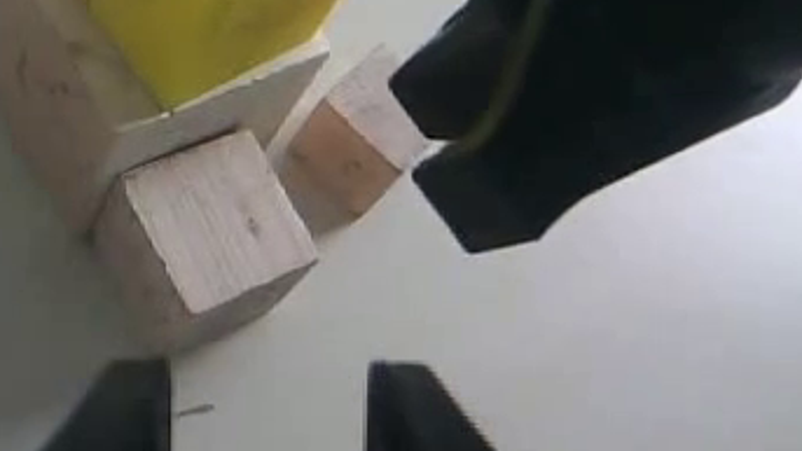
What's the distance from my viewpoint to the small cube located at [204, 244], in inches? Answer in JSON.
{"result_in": 14.0}
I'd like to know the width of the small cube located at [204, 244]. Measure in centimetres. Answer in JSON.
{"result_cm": 6.1}
